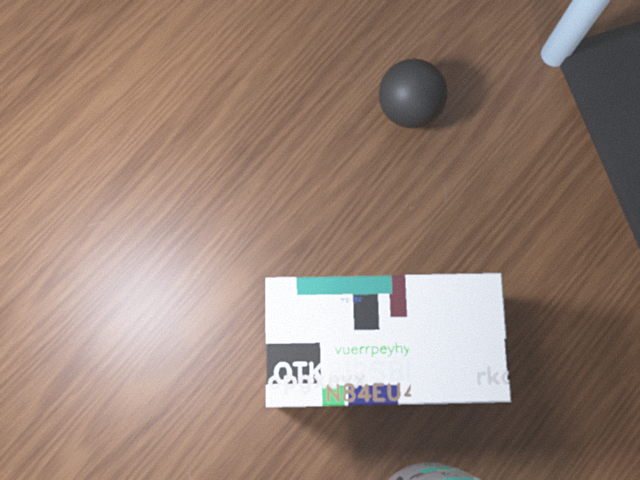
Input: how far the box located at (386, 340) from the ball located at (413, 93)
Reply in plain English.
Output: approx 15.4 cm
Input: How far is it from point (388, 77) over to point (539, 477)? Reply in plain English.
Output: approx 25.4 cm
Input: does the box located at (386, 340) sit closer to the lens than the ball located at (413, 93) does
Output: yes
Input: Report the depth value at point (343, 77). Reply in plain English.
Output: Roughly 48.3 cm.
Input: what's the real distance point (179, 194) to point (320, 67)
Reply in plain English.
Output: Around 12.5 cm.
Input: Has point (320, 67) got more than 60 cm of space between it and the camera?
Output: no
